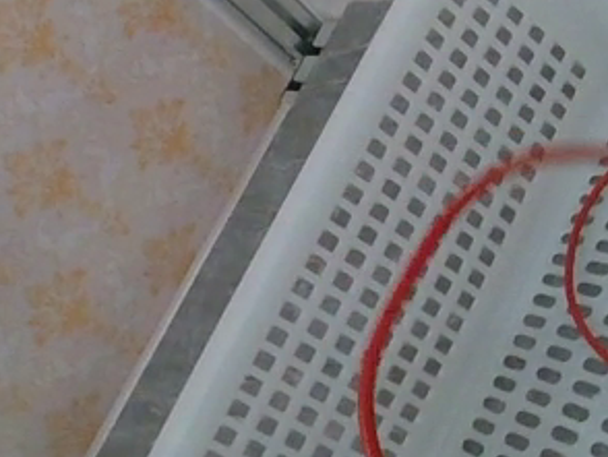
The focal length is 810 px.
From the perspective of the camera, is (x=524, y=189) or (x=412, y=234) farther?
(x=524, y=189)

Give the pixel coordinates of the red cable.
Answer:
[598, 342]

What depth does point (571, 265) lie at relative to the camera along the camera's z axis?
337 mm

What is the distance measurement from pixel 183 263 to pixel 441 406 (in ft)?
0.985

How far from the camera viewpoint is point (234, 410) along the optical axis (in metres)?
0.302

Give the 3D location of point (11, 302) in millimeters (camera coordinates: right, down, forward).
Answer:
(-196, 50, 523)

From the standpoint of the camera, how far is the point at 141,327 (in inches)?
23.20

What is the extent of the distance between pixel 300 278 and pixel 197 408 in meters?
0.062

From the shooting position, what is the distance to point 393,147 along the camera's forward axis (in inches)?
12.79

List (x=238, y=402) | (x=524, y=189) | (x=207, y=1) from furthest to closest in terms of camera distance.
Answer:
(x=207, y=1) > (x=524, y=189) > (x=238, y=402)

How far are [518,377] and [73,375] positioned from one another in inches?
13.35

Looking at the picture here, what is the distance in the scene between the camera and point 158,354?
503 millimetres

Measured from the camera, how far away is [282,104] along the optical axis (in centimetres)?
57.9

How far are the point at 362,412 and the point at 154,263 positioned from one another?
295 millimetres

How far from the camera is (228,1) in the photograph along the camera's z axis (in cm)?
57.0

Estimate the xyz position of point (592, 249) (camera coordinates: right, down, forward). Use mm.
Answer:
(115, 8, 342)

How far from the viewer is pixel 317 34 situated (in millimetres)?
599

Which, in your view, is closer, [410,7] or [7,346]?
[410,7]
